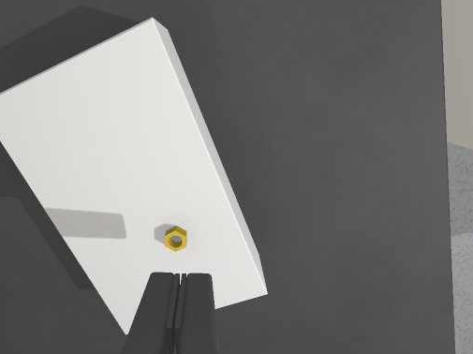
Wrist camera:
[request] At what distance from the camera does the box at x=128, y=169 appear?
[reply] Around 5.1 in
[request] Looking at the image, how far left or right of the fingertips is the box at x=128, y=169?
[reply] Left 1.0 in
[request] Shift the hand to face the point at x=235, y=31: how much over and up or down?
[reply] Right 0.8 in; up 3.3 in
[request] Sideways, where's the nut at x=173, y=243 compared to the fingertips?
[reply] Left 0.3 in
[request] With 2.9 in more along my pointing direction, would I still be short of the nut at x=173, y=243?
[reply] No
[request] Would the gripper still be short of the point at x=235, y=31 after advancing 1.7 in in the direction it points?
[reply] Yes
